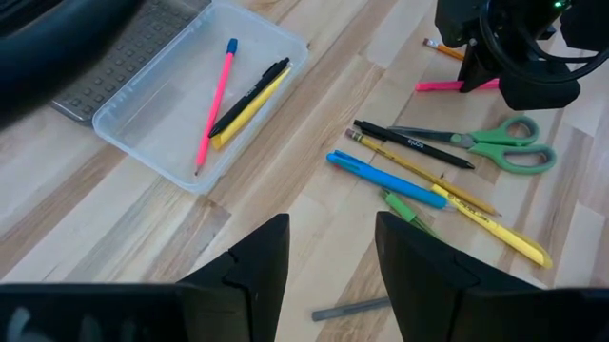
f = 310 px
Which is nearer to bumping into the top border of the picture: the black pen at (276,69) or the blue pen at (339,158)? Answer: the black pen
Which side of the gripper, from the camera's view, would an incorrect description put the black pen at (276,69) on, right or left? Answer: right
